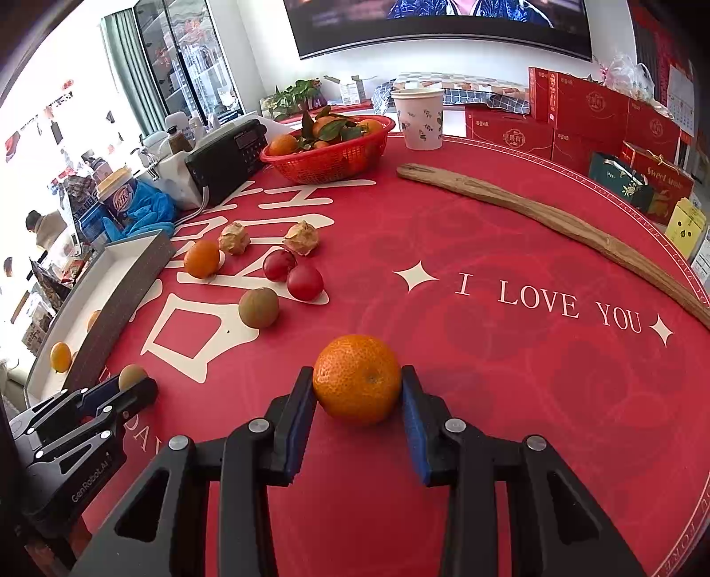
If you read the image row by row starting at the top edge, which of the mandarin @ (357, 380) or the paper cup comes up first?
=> the paper cup
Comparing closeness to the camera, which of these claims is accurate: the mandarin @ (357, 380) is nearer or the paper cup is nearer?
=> the mandarin is nearer
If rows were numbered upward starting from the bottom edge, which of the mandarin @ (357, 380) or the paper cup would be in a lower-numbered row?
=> the mandarin
